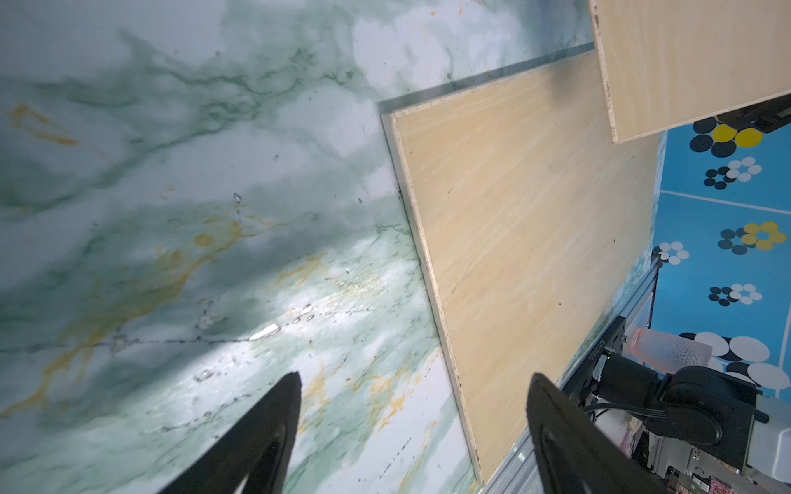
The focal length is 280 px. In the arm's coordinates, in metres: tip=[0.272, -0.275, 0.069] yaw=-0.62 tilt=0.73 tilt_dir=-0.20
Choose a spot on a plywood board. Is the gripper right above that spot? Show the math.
Plywood board: pixel (528, 199)
Going straight down, the gripper lands at: (341, 327)
Error right in the image ~ 0.158 m
Error up in the image ~ 0.050 m
Image right, in the arm's axes = (cos(yaw), sin(yaw)) = (cos(-0.62), sin(-0.62)) = (0.814, -0.581)
Image up, in the arm's axes = (-sin(yaw), cos(yaw)) = (0.581, 0.814)
Move = error right * image right + error up * image up = 0.158 * (0.814, -0.581) + 0.050 * (0.581, 0.814) = (0.158, -0.051) m
New position = tip + move = (0.272, -0.275) + (0.158, -0.051) = (0.430, -0.326) m
Length of the move = sqrt(0.158**2 + (-0.051)**2) = 0.166 m
Lined up (within 0.02 m)? 0.166 >= 0.02, so no
